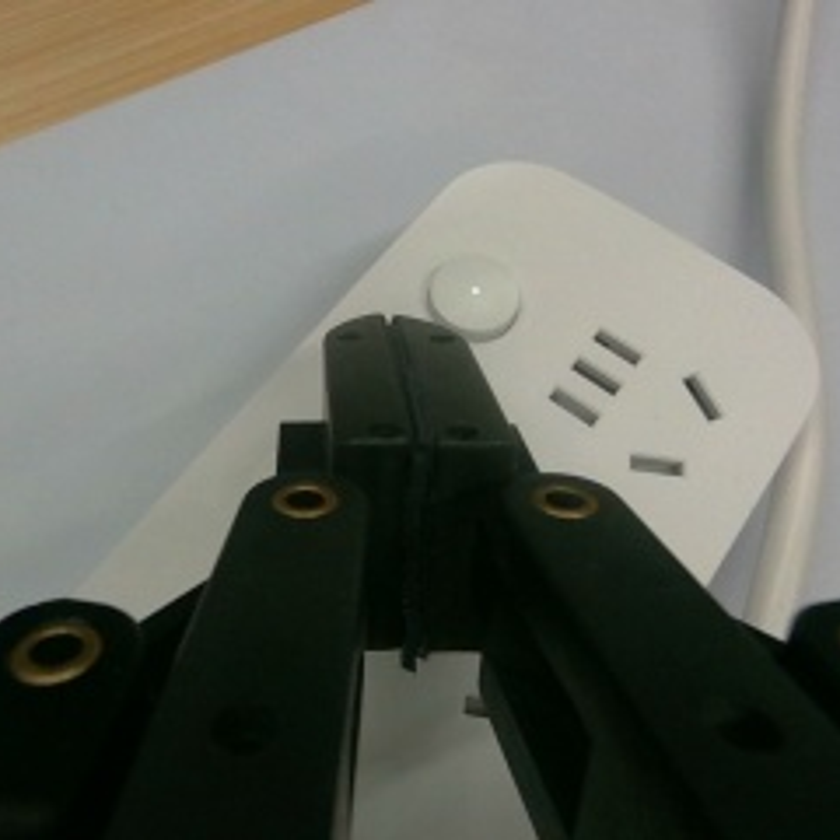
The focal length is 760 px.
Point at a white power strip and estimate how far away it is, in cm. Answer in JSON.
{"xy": [649, 358], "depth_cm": 12.0}
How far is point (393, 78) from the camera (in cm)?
18.4
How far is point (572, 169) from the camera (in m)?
0.172
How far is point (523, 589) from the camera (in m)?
0.069
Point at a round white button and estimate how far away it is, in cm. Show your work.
Position in the image: (474, 285)
Opposite edges: (434, 270), (512, 317)
Size in the image = √((512 − 434)² + (317 − 270)²) = 91 px
Real size ≈ 1.5 cm
Depth = focal length × real size / size in the image = 760 × 1.5 / 91 = 12.5 cm
